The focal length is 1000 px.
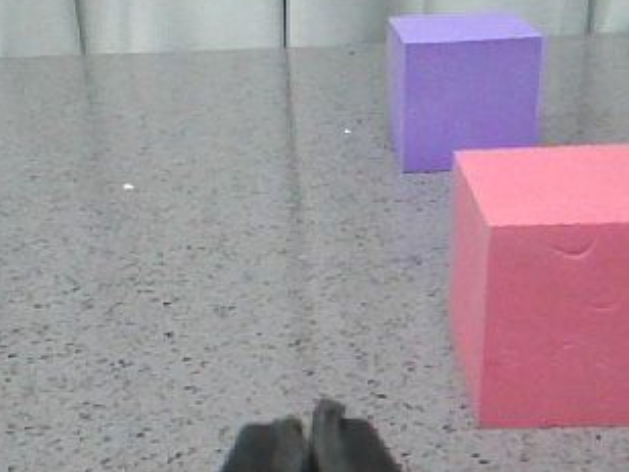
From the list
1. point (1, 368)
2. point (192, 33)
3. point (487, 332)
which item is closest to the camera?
point (487, 332)

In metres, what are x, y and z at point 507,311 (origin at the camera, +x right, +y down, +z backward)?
(0.049, 0.019, -0.256)

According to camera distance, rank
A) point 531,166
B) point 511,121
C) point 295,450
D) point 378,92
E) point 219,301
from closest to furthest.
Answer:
point 295,450 < point 531,166 < point 219,301 < point 511,121 < point 378,92

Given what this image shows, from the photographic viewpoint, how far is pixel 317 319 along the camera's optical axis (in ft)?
1.09

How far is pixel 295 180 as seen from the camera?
45.6cm

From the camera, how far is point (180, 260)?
378mm

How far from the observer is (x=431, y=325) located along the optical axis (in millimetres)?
325

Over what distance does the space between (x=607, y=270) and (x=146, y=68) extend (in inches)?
18.33

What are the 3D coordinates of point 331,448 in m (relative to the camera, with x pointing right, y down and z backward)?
(0.002, 0.023, -0.109)

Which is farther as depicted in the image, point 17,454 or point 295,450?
point 17,454

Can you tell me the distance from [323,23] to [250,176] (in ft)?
0.89

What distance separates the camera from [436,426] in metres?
0.27

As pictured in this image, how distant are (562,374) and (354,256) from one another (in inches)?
5.00

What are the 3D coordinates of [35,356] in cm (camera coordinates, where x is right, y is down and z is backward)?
(-8.8, 3.8, -31.4)

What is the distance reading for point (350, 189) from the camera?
442 mm

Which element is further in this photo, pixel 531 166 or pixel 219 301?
pixel 219 301

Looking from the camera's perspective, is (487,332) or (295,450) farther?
(487,332)

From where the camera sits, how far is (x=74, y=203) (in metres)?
0.44

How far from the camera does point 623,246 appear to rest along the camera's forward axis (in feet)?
0.82

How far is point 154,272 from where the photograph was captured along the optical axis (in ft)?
1.21

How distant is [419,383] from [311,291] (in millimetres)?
71

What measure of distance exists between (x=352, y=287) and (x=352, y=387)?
0.07 metres

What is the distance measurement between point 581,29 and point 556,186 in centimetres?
47.3
